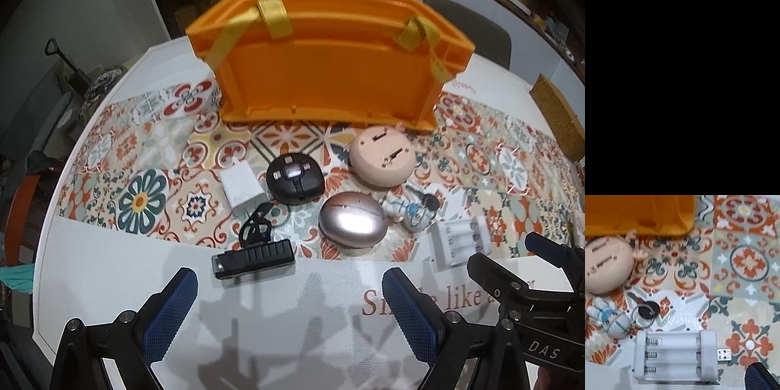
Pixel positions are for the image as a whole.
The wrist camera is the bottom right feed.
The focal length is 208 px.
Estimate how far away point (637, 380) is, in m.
0.190
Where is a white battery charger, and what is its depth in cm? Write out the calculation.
Pixel: (675, 355)
Edge pixels: (634, 359), (717, 356)
Size in the image = sqrt((717 - 634)^2 + (359 - 356)^2) = 83 px
Actual size: about 7.5 cm
Depth = focal length * actual size / size in the image = 208 * 7.5 / 83 = 18.8 cm
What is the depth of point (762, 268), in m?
0.224
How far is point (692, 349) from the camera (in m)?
0.190
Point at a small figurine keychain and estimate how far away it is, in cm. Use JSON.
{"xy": [613, 320], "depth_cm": 19.0}
